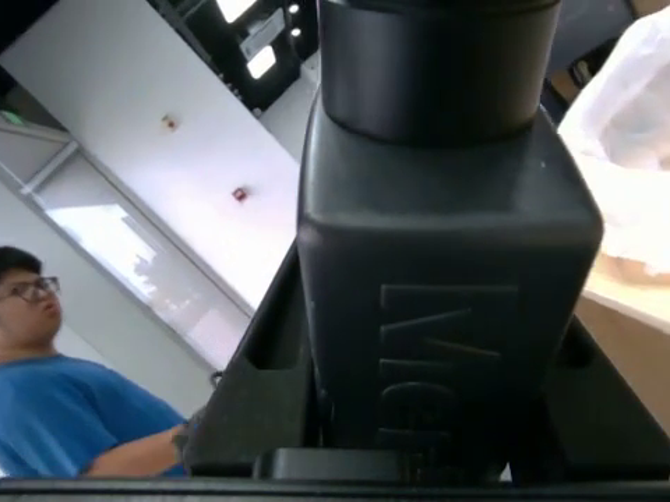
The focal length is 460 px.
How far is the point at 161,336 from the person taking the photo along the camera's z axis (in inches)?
111.50

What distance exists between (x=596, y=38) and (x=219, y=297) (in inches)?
122.44

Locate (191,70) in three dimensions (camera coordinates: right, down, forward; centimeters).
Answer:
(-99.2, -126.5, 327.2)

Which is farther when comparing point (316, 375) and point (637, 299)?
point (637, 299)

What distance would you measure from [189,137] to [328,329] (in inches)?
139.07

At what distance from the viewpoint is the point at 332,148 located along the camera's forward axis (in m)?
0.063

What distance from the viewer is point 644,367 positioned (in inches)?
42.44

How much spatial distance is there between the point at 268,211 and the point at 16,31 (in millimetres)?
1974

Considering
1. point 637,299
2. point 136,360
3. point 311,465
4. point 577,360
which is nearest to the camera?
point 311,465

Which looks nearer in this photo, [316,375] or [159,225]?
[316,375]

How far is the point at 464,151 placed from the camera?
0.199ft

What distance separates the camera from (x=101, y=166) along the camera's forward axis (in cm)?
337.1

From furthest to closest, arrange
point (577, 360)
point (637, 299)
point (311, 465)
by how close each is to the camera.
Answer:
point (637, 299) → point (577, 360) → point (311, 465)

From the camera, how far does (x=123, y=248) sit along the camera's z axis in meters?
3.050

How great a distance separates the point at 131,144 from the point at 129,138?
4.2cm

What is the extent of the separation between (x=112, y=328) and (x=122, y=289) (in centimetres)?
27.9

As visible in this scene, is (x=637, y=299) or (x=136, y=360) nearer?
(x=637, y=299)

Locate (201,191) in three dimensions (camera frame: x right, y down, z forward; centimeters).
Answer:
(-95.7, -42.9, 339.8)

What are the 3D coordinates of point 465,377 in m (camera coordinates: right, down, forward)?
(0.020, 0.019, 0.067)

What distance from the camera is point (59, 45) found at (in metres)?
3.238

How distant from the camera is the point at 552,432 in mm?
68

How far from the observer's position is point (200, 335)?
3.072 m

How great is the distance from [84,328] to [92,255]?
485 millimetres
